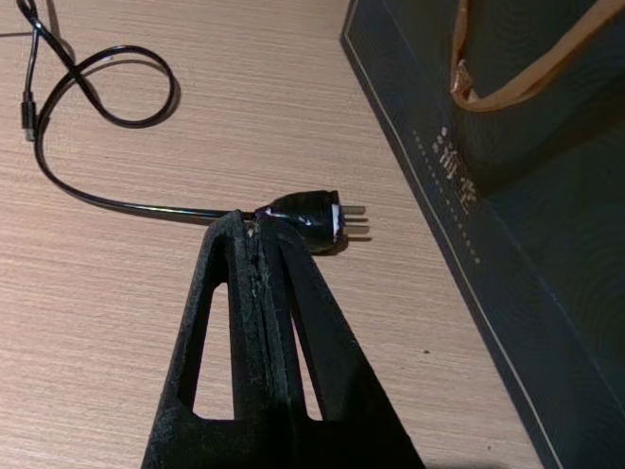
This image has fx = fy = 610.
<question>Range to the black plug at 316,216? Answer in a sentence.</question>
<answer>The black plug at 316,216 is at a depth of 33.4 cm.</answer>
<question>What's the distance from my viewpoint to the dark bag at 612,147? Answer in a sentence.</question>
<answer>The distance between the lens and the dark bag at 612,147 is 24.0 cm.</answer>
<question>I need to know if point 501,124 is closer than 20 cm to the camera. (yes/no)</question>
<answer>No.</answer>
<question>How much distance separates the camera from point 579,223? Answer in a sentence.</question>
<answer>From the viewpoint of this photo, point 579,223 is 26.1 cm away.</answer>
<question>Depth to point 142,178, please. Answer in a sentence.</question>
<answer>Along the camera's viewing axis, point 142,178 is 35.1 cm out.</answer>
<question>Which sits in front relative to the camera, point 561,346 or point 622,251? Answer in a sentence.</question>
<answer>Of the two, point 561,346 and point 622,251, the one nearest the camera is point 622,251.</answer>
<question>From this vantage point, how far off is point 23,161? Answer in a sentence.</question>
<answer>Point 23,161 sits 34.1 cm from the camera.</answer>
